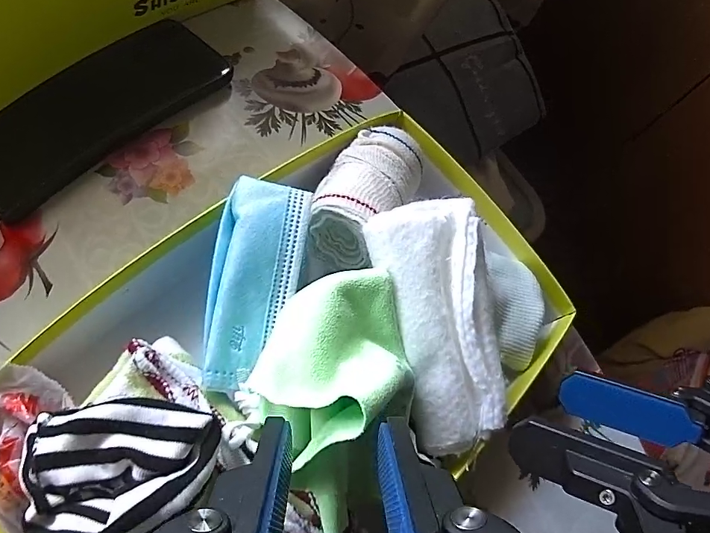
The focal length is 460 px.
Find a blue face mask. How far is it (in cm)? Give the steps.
Location: (252, 269)
Opposite edges: (225, 402), (275, 184)
Apparent span = √((275 − 225)² + (402 − 184)²) = 224 px
Physical span ≈ 8.7 cm
Depth = focal length × physical span / apparent span = 460 × 8.7 / 224 = 17.9 cm
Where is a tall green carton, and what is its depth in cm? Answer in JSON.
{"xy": [72, 1], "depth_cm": 17.8}
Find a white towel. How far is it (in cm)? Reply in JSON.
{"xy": [446, 306], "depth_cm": 17.6}
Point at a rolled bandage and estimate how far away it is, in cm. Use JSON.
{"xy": [371, 172], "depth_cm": 20.0}
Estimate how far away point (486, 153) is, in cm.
57.7
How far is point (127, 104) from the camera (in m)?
0.22
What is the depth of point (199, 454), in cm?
13.5
